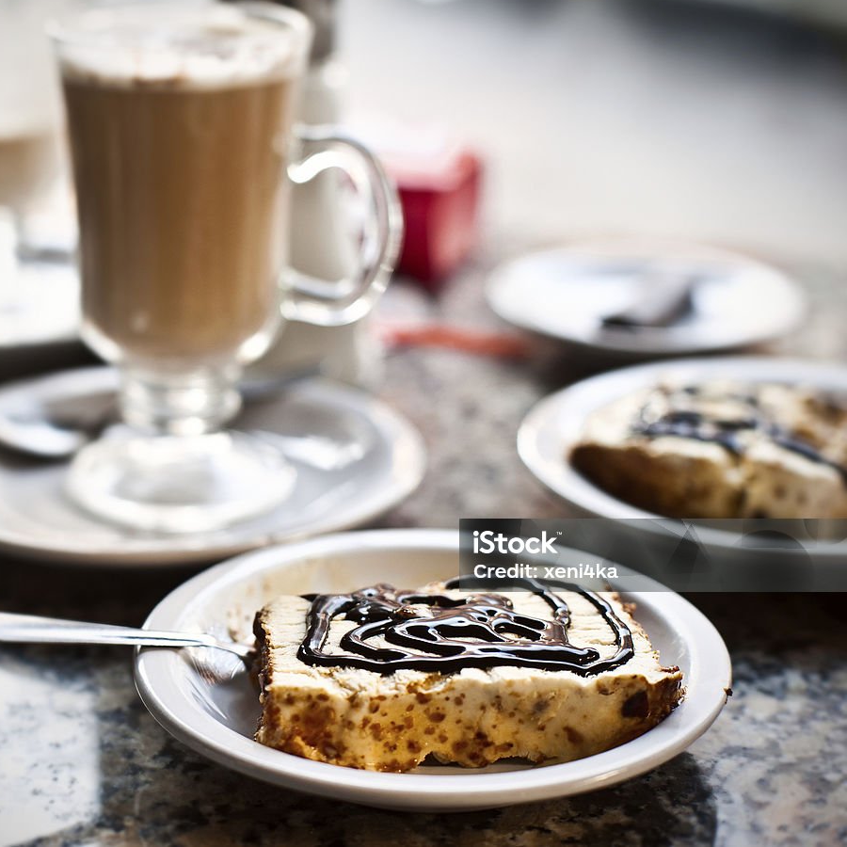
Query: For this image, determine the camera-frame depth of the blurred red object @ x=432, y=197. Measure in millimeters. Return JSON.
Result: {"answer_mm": 782}
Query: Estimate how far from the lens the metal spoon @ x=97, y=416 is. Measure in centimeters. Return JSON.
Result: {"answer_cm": 64.6}
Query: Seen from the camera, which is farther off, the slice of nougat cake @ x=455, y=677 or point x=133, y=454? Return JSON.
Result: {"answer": "point x=133, y=454"}
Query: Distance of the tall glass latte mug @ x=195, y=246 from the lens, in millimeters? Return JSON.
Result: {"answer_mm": 577}
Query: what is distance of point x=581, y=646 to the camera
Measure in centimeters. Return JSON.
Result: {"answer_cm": 45.5}
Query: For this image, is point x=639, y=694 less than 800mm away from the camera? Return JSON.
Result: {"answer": true}
